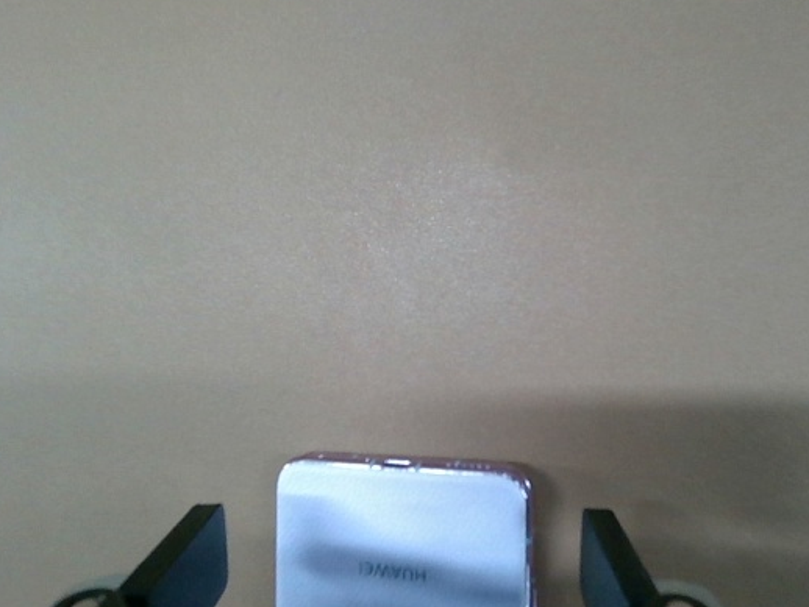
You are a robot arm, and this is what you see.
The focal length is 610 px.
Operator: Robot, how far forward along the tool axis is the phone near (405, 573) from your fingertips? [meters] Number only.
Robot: 0.012
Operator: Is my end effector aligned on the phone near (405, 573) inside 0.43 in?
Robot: Nope.
